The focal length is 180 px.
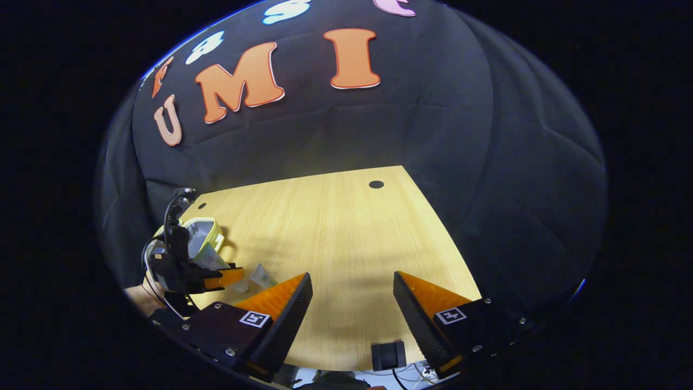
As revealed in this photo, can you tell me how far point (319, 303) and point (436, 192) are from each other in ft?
2.271

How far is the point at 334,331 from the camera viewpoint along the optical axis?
0.728 feet

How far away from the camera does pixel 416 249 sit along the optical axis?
14.21 inches

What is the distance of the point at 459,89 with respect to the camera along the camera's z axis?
412 mm

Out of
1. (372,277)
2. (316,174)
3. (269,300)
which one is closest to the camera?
(269,300)

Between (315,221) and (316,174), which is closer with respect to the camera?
(315,221)

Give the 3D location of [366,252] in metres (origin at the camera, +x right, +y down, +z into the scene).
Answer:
(0.045, 0.133, 0.375)

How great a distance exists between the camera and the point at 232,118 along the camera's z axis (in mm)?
476

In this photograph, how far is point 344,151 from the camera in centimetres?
64.8

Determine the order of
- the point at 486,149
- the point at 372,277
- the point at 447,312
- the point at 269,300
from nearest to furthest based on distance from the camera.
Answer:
the point at 447,312, the point at 269,300, the point at 372,277, the point at 486,149

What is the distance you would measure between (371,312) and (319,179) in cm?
56.8

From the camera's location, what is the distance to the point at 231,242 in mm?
429

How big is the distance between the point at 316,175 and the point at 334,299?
567mm

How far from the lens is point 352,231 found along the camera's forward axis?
0.434 metres

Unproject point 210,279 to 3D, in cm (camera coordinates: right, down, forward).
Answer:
(-21.5, 14.2, 18.0)

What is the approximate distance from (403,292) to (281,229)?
0.416 meters

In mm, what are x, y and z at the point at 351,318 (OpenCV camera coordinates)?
(7, 241, 244)

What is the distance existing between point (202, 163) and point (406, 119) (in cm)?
91.9

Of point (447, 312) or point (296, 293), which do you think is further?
point (296, 293)

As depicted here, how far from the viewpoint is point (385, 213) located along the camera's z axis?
0.480 metres

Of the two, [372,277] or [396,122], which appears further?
[396,122]

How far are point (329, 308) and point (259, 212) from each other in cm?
43.1

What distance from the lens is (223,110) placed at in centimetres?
43.6
